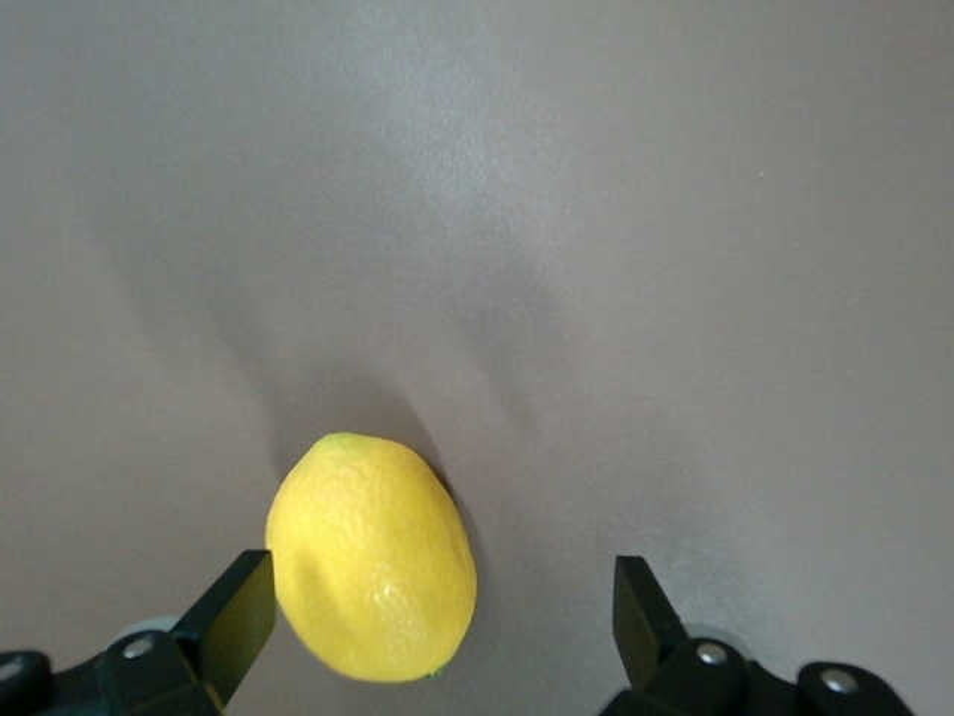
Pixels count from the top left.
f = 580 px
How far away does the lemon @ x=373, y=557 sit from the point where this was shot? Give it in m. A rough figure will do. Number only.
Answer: 0.17
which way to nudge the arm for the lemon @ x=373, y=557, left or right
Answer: left
